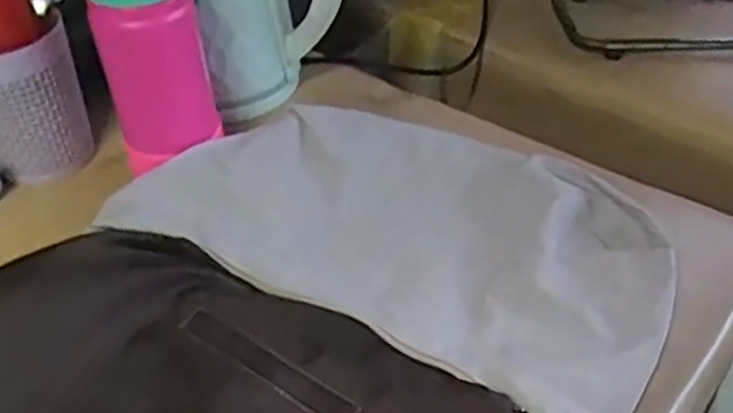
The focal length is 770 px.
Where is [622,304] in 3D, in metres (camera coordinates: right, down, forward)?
(0.168, 0.064, 0.494)

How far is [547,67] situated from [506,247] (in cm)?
35.6

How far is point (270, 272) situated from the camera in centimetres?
54.0

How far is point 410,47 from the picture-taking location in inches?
36.70

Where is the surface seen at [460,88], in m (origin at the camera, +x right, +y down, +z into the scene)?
(0.110, -0.137, 0.901)

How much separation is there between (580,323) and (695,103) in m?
0.418

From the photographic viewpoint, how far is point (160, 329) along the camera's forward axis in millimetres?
490

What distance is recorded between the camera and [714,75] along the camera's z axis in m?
0.824

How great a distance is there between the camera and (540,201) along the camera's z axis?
22.35 inches

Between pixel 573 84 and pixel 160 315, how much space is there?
526 millimetres

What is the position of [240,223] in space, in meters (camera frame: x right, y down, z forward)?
(-0.090, 0.013, 0.566)

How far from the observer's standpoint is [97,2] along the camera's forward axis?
54.7 centimetres

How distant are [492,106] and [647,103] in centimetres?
17.6

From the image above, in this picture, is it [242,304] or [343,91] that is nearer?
[242,304]

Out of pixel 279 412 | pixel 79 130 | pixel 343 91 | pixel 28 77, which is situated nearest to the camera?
pixel 279 412

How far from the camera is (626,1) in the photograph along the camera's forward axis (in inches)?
35.91

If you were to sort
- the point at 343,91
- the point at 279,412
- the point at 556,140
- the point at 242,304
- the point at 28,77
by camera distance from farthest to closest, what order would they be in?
the point at 556,140
the point at 343,91
the point at 28,77
the point at 242,304
the point at 279,412

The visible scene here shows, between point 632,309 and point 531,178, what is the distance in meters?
0.145

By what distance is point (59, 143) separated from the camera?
2.125 feet

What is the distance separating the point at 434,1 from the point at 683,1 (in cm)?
27.9

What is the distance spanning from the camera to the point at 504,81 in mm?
864

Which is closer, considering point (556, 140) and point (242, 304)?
point (242, 304)

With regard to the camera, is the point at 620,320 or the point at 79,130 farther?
the point at 79,130
